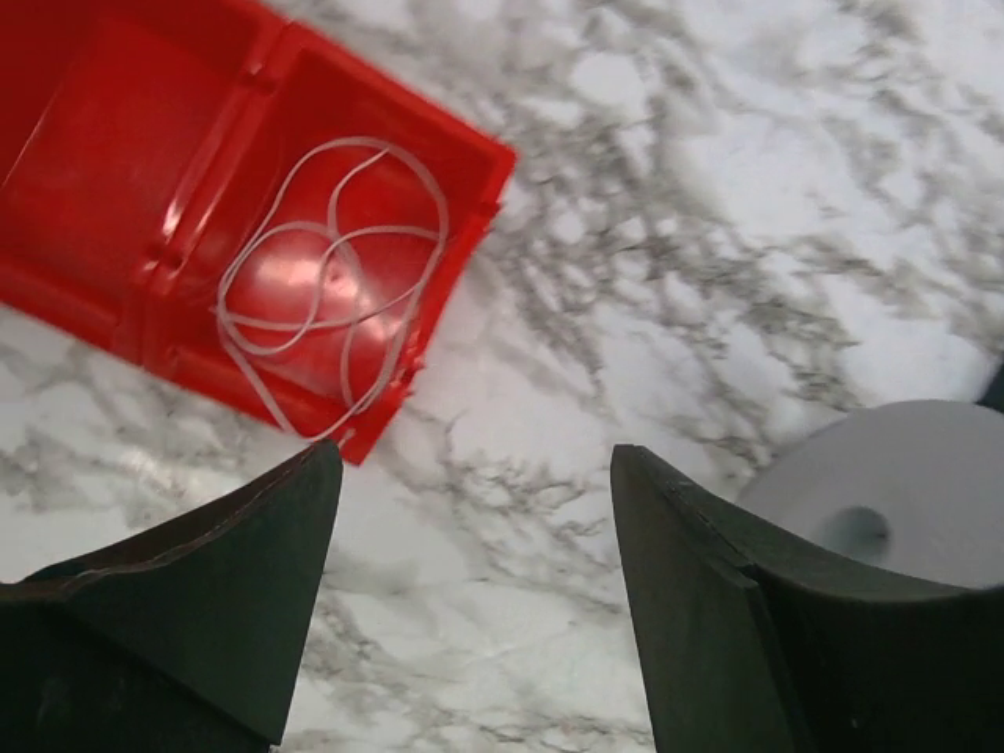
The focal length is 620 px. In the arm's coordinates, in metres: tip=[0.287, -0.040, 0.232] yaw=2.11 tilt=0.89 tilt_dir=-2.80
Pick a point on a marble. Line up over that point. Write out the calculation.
Marble: at (741, 251)
Spot straight below the gripper: (408, 414)
Gap right in the image ≈ 0.223 m
Gap up in the image ≈ 0.108 m
Image right, in the arm's axes = (cos(yaw), sin(yaw)) = (cos(2.11), sin(2.11)) = (-0.513, 0.858)
Image up, in the arm's axes = (-sin(yaw), cos(yaw)) = (-0.858, -0.513)
Move = gap right × image right + gap up × image up = 0.223 × (-0.513, 0.858) + 0.108 × (-0.858, -0.513) = (-0.207, 0.136) m
New position = tip + move = (0.287, -0.040) + (-0.207, 0.136) = (0.080, 0.096) m
Distance to move = √((-0.207)² + 0.136²) = 0.248 m
Lined up already (within 0.02 m)? 0.248 ≥ 0.02, so no
